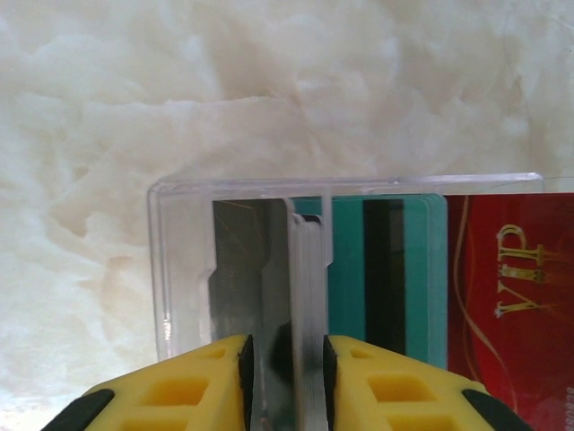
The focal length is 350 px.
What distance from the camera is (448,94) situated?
170 mm

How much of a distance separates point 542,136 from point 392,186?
0.097 m

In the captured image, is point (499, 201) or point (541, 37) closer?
point (499, 201)

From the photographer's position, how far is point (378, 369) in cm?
7.0

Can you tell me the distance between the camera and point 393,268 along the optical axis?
0.326ft

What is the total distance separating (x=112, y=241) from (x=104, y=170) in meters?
0.026

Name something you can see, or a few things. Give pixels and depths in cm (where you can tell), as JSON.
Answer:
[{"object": "upright grey card", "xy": [307, 269], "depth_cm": 8.9}, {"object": "clear tray", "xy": [179, 269]}]

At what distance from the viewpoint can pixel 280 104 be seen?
146 mm

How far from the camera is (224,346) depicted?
82 mm

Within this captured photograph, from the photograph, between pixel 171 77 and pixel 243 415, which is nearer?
pixel 243 415

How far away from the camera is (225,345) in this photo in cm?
8.2

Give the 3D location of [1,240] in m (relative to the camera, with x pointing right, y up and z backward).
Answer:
(-0.099, -0.007, -0.120)

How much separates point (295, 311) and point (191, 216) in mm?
68

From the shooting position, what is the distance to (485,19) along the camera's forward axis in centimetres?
17.4

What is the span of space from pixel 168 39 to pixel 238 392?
124 mm

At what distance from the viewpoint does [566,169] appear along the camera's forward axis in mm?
195

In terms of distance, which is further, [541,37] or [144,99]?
[541,37]

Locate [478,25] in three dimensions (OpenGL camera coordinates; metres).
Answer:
(0.095, 0.096, -0.173)
